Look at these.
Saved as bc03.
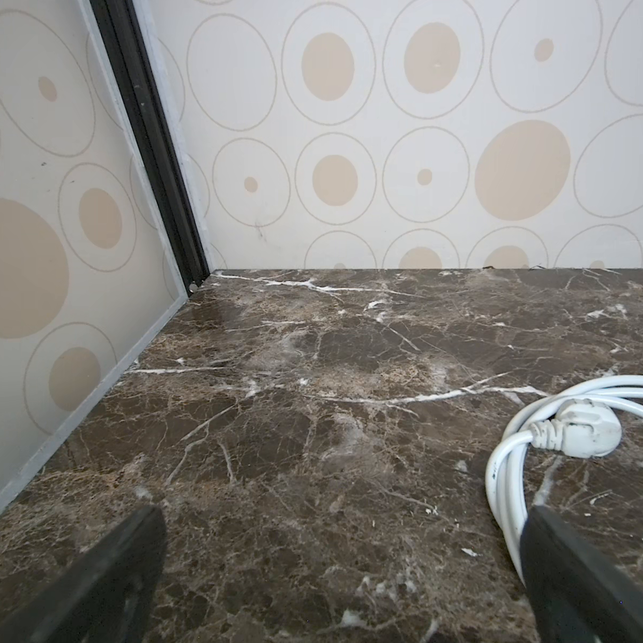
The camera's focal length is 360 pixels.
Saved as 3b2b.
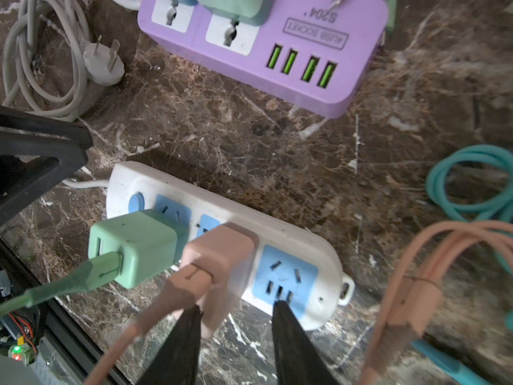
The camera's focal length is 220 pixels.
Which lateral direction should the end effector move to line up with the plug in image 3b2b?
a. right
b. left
b
